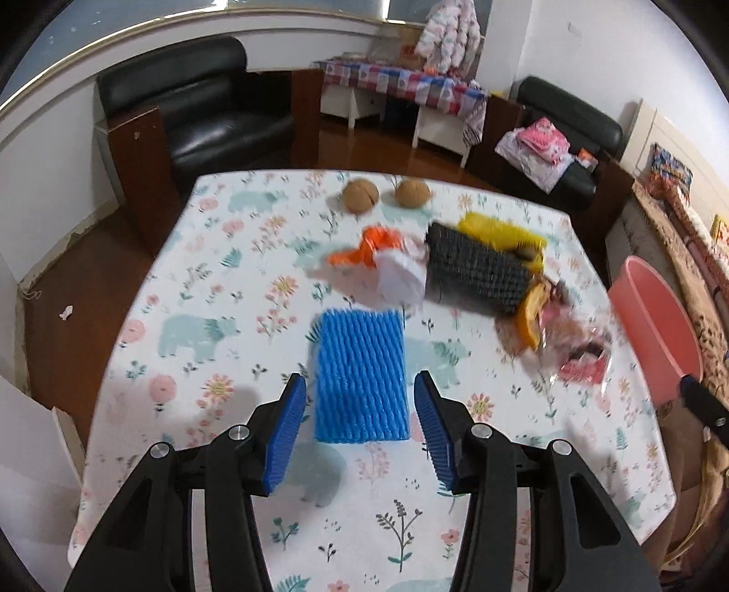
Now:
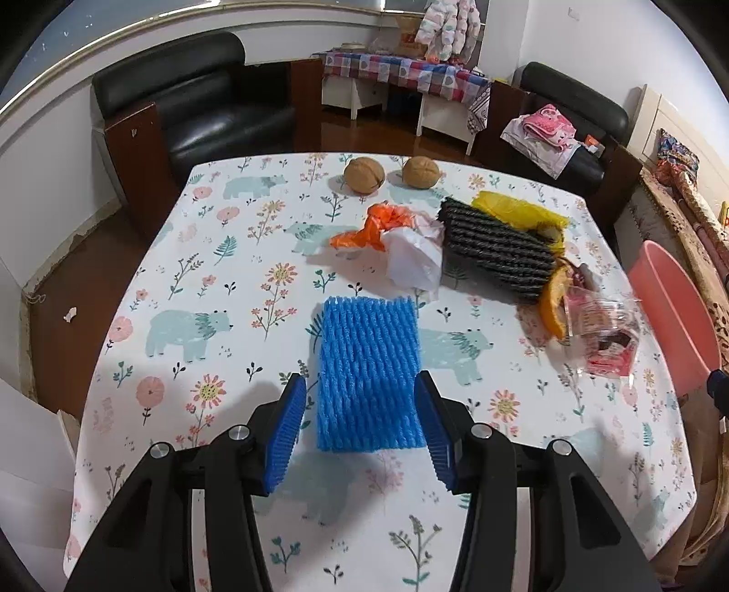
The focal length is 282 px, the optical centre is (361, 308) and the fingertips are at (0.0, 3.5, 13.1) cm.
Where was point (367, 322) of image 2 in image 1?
[360, 331]
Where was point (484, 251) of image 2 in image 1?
[465, 270]
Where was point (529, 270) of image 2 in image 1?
[507, 287]
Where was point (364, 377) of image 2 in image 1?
[355, 379]
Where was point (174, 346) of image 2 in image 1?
[185, 348]
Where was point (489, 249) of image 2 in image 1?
[470, 268]
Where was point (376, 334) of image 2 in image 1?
[367, 342]
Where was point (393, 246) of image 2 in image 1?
[384, 265]
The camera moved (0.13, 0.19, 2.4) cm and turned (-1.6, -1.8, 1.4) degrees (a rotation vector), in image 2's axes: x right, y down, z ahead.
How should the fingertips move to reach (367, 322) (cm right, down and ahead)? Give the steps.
Same point in image 1: (360, 331)
Lens distortion: small
Without the rotation = (360, 331) rotated by (1.6, 1.8, -1.4) degrees = (369, 323)
Parallax in x = 369 - 367 = 2 px, too small to triangulate
Depth ≈ 16.1 cm
Right of the camera = (x - centre x) × depth / focal length = (367 - 361) × 16.1 / 282 = 0.3 cm
Down from the camera = (y - centre y) × depth / focal length = (322 - 308) × 16.1 / 282 = 0.8 cm
Offset = (right, down, depth) - fingertips = (0.3, 0.8, 16.1) - (0.0, 3.5, 13.1) = (0.3, -2.7, 3.0) cm
Between the fingers? no
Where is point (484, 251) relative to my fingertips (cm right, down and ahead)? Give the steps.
Same point in image 1: (465, 270)
Lens distortion: small
Without the rotation = (465, 270) rotated by (1.6, 1.8, -1.4) degrees = (475, 259)
Parallax in x = 475 - 484 = -9 px, too small to triangulate
Depth ≈ 16.6 cm
Right of the camera ≈ 7.9 cm
Down from the camera ≈ -3.7 cm
Offset = (right, down, depth) - fingertips = (7.9, -3.7, 16.6) - (0.0, 3.5, 13.1) = (7.9, -7.2, 3.5) cm
Between the fingers? no
